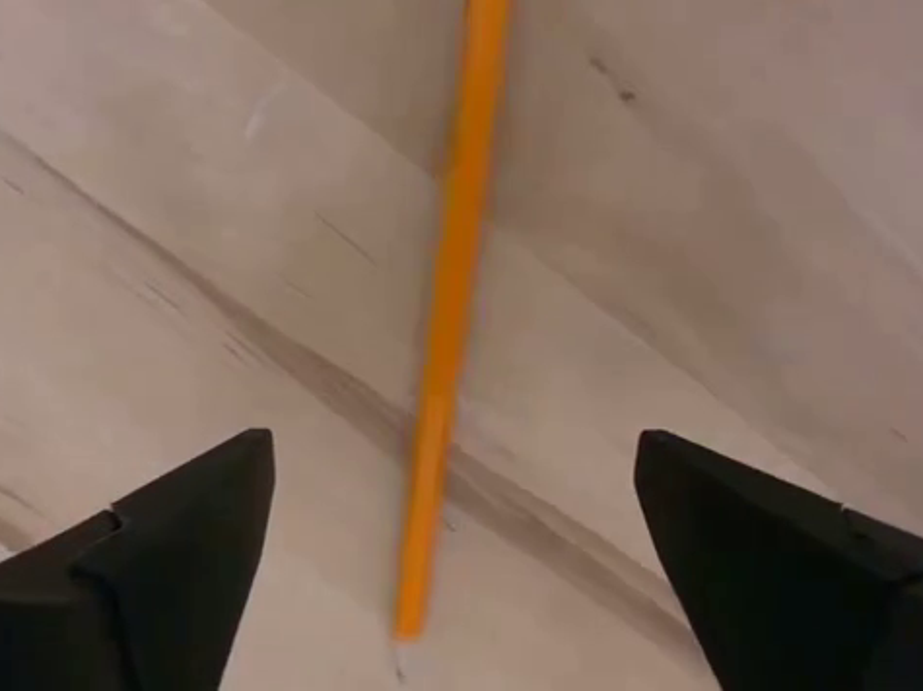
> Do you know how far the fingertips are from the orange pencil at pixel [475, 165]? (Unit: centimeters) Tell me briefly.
Roughly 5.8 centimeters.
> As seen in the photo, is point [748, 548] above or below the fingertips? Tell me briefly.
In the photo, point [748, 548] is below the fingertips.
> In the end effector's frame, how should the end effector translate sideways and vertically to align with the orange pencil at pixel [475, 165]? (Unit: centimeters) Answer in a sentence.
It's 0.1 centimeters right and 4.5 centimeters up.
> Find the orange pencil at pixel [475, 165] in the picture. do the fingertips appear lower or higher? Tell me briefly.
In the picture, the fingertips appear lower than the orange pencil at pixel [475, 165].
